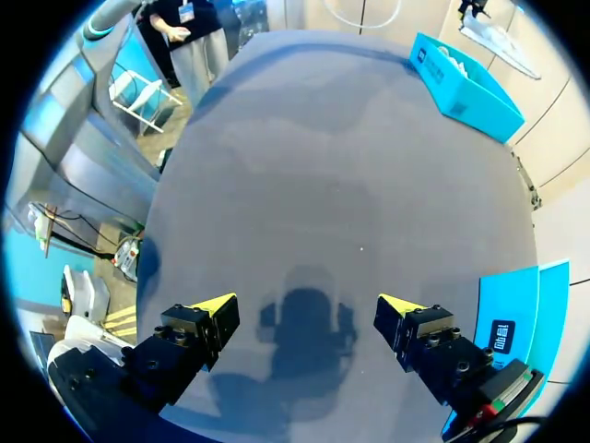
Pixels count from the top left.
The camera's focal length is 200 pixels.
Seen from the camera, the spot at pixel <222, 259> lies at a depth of 27 cm.
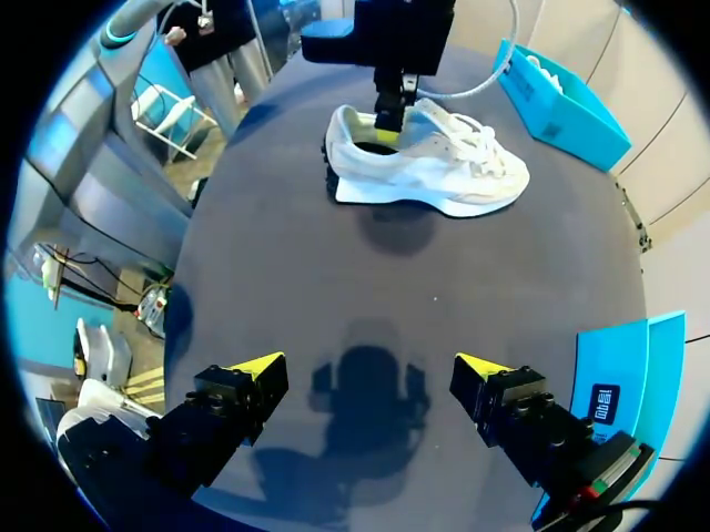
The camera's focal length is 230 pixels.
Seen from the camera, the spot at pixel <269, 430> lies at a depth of 23 cm.
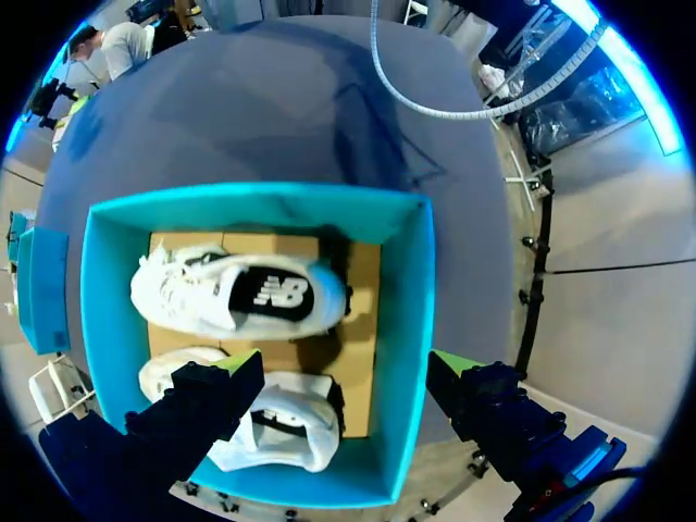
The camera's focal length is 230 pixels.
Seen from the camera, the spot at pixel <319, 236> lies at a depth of 28 cm.
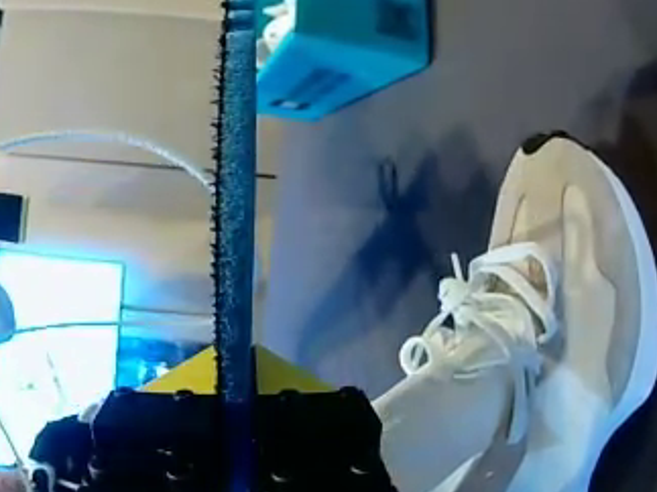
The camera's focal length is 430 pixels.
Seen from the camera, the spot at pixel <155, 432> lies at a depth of 7 cm.
